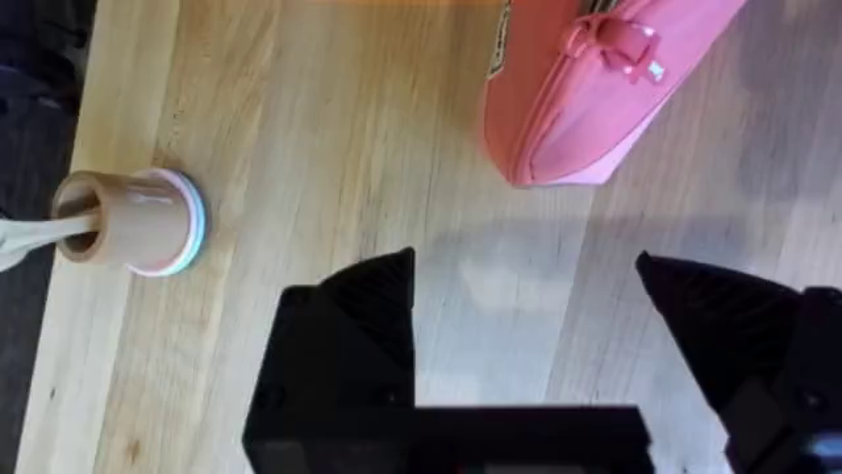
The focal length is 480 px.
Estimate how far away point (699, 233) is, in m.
0.25
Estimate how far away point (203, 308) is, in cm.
35.0
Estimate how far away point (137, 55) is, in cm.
37.5
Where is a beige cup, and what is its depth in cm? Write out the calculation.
Pixel: (132, 220)
Edge pixels: (116, 262), (125, 176)
Size in pixels = √((125 − 116)² + (262 − 176)²) = 86 px
Actual size ≈ 5.5 cm
Depth = focal length × actual size / size in pixels = 480 × 5.5 / 86 = 30.7 cm
